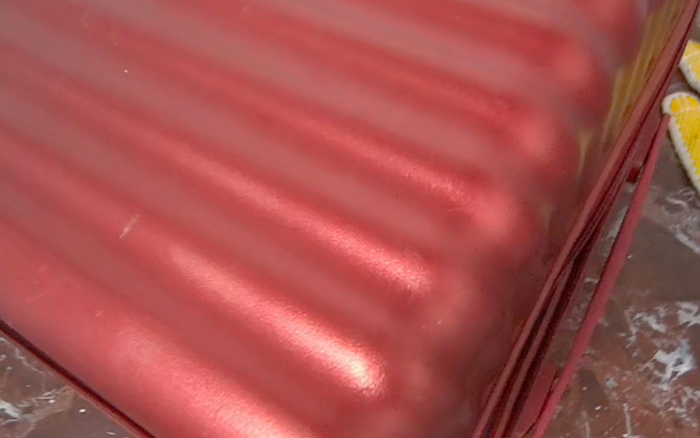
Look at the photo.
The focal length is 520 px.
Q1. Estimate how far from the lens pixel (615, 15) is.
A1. Roughly 6.9in.

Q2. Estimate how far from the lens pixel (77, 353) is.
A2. Roughly 6.7in.

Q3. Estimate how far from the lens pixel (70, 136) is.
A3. Roughly 8.2in.

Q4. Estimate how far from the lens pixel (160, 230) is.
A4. Roughly 7.0in.

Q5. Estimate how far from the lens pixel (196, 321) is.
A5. Roughly 6.3in.

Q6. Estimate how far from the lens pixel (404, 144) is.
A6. Roughly 6.6in.

